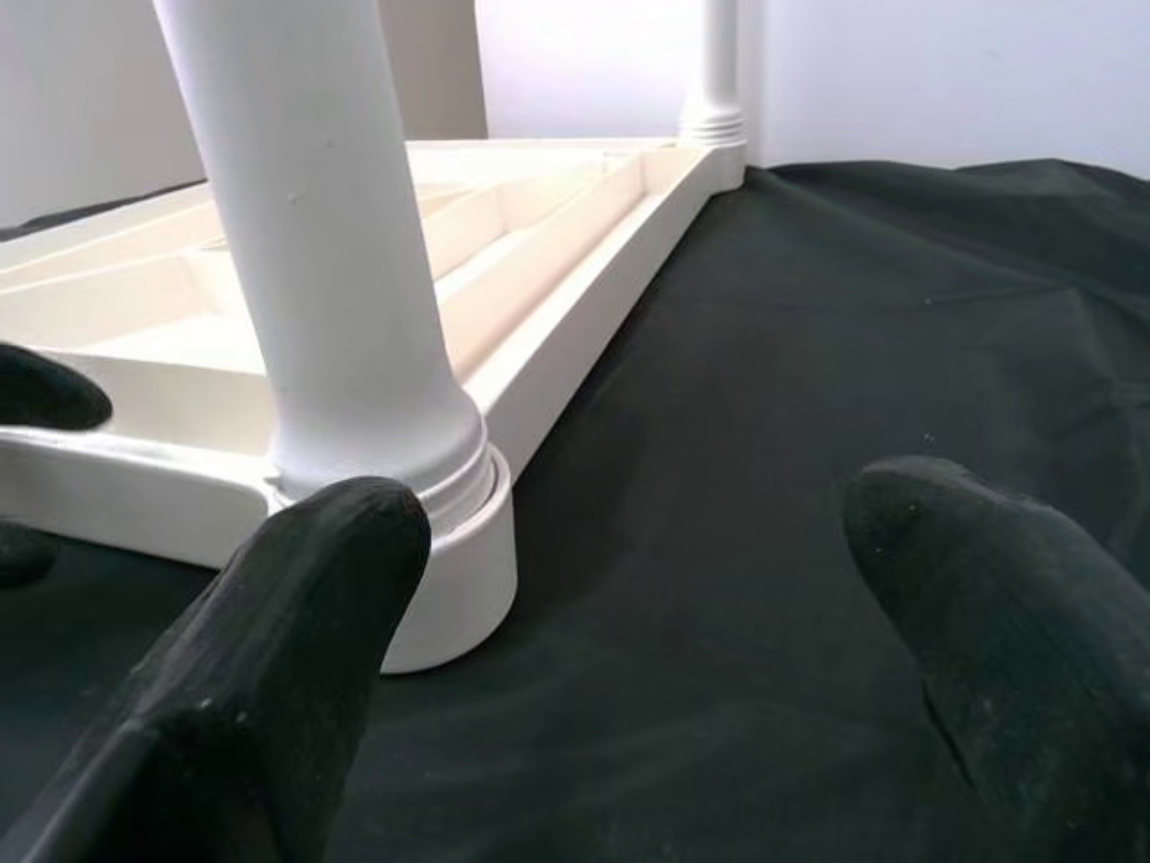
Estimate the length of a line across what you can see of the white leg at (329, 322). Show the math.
Physical size ≈ 3.6 cm
Edges: (260, 342), (434, 294)
Apparent size = √((434 - 260)² + (342 - 294)²) = 180 px
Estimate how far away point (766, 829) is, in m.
0.125
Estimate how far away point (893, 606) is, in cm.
8.8
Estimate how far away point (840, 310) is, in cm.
32.6
